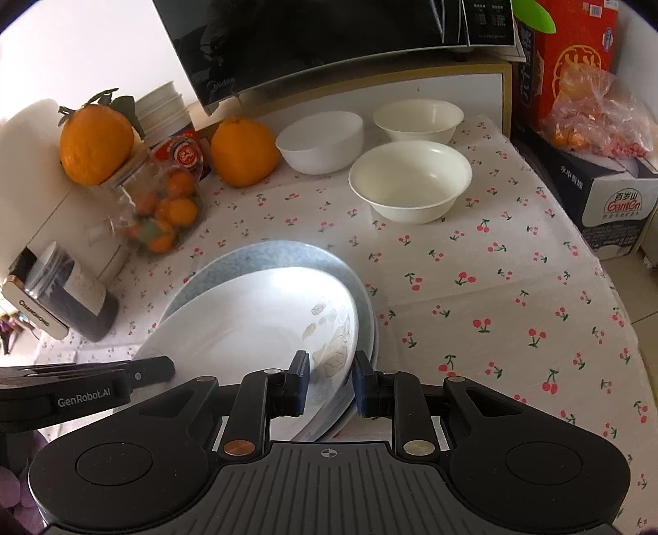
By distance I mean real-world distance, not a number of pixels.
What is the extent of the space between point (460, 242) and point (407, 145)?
12.3 cm

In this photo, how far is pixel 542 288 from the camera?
0.202 meters

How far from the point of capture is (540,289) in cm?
20.2

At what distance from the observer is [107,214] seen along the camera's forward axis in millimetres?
307

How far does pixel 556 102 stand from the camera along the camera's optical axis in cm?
40.3

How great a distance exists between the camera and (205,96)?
33.4 centimetres

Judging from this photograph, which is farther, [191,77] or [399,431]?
[191,77]

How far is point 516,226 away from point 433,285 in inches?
4.19

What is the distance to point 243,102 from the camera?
0.424 metres

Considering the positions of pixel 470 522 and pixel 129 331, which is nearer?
pixel 470 522

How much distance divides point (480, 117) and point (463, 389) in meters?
0.441

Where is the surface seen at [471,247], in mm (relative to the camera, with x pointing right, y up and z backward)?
(122, 33, -247)

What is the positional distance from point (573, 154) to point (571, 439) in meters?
0.597

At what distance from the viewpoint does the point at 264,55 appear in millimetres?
301

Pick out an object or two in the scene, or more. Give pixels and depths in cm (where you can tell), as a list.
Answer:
- blue plate [287, 255]: 24.6 cm
- bag [592, 119]

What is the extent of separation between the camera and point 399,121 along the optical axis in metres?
0.367

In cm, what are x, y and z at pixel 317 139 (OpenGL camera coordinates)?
(-1.7, 19.9, -38.7)

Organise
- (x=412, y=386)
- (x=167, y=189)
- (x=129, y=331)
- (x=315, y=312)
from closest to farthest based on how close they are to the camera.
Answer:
(x=412, y=386) < (x=315, y=312) < (x=129, y=331) < (x=167, y=189)
